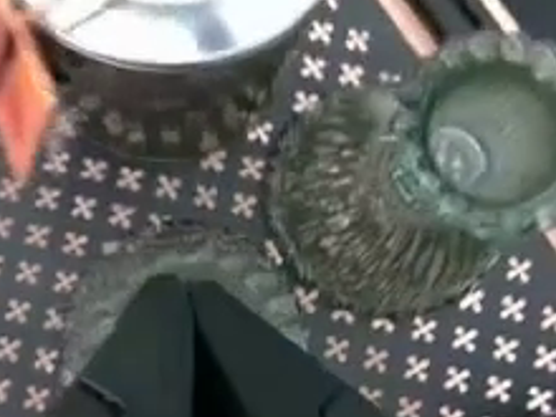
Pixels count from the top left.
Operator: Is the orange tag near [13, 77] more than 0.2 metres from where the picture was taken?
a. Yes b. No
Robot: b. No
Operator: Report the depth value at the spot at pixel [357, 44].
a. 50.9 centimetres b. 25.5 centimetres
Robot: b. 25.5 centimetres
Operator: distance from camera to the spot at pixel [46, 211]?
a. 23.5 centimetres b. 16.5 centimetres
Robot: a. 23.5 centimetres
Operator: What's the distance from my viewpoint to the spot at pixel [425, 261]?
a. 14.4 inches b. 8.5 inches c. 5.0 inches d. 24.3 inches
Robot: b. 8.5 inches
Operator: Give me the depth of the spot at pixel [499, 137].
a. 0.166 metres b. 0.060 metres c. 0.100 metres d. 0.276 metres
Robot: a. 0.166 metres
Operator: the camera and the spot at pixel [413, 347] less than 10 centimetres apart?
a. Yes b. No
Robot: b. No
